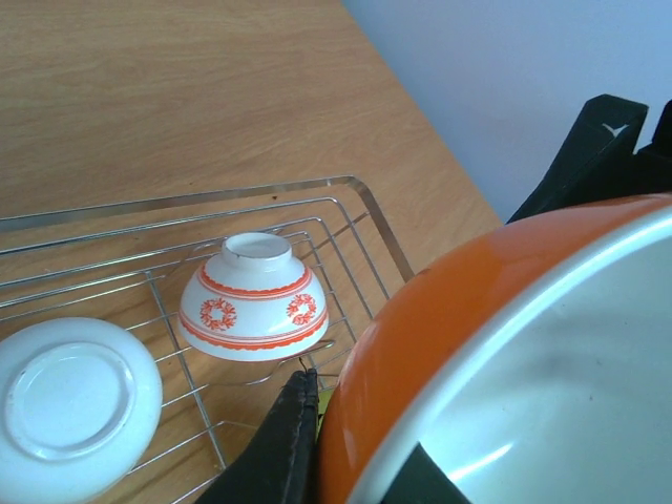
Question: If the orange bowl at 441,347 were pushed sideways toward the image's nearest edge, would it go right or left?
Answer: Right.

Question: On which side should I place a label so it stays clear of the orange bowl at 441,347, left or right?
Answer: Left.

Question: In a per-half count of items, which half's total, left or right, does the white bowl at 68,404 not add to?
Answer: Right.

